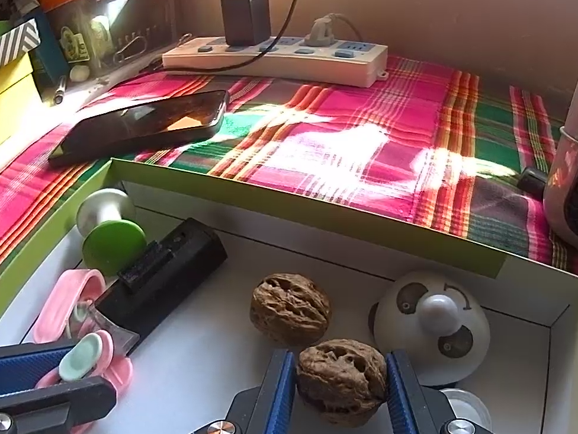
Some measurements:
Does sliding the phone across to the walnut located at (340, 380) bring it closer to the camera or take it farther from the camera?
closer
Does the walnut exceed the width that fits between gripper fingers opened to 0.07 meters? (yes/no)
no
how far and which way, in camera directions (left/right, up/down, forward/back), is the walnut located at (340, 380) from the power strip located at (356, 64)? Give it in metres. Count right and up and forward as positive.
[-0.018, -0.214, -0.186]
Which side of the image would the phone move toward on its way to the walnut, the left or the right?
right
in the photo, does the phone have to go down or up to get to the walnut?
down
